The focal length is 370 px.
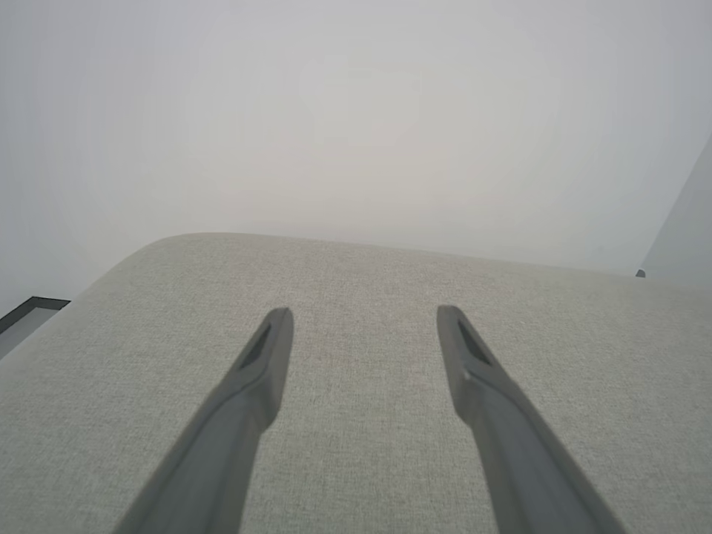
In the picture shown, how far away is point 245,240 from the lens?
0.507 meters

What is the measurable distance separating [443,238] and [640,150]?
15.40 inches

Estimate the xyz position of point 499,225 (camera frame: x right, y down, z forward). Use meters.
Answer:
(0.290, -0.086, 0.721)

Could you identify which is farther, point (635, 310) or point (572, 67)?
point (572, 67)

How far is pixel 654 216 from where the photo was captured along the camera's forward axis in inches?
26.95

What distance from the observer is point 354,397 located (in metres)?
0.273

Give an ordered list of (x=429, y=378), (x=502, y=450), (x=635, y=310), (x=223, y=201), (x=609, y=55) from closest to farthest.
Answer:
(x=502, y=450), (x=429, y=378), (x=635, y=310), (x=609, y=55), (x=223, y=201)

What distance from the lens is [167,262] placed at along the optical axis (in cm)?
45.0

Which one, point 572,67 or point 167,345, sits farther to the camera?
point 572,67

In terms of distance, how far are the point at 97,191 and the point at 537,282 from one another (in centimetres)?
86.6

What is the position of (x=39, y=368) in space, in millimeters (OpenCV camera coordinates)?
(-258, 83, 299)

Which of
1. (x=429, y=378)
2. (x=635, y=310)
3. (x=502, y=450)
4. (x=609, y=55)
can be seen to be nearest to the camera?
(x=502, y=450)

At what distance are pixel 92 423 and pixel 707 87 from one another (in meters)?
0.945

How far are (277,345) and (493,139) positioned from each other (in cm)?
66.8

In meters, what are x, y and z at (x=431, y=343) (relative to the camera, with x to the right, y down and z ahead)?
(0.067, 0.067, 0.323)

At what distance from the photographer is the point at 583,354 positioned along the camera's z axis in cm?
32.0

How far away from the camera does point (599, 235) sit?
713 millimetres

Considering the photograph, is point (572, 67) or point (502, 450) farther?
point (572, 67)

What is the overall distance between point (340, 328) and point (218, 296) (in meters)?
0.137

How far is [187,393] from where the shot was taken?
0.894 feet

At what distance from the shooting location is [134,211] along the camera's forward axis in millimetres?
794

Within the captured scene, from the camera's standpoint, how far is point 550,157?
2.134 feet

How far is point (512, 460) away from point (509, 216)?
28.23 inches
